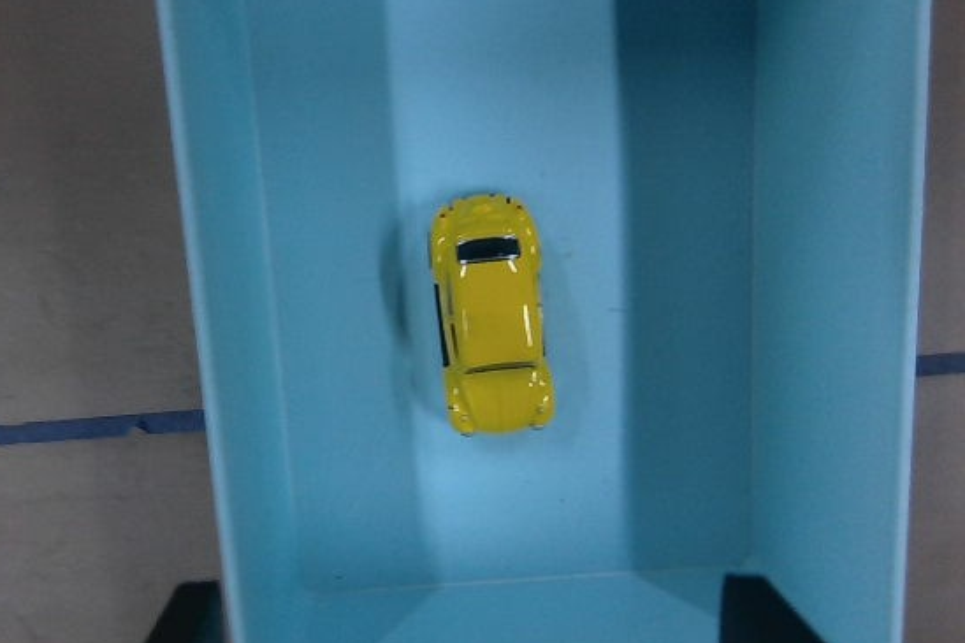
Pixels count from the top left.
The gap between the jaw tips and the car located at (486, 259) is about 7.4 in.
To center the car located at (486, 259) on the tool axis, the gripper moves 0.8 in to the right and 2.4 in up.
